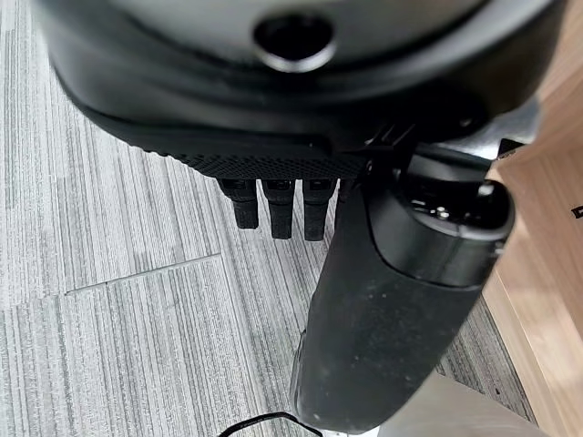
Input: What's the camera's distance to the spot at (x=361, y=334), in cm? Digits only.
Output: 8.0
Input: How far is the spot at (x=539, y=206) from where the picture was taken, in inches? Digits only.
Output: 21.1
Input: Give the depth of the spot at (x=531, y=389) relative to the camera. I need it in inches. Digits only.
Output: 20.4
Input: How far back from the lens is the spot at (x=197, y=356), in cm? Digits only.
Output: 56.4
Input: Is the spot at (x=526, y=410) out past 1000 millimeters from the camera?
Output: No.
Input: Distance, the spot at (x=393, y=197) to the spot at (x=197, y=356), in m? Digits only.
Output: 0.617
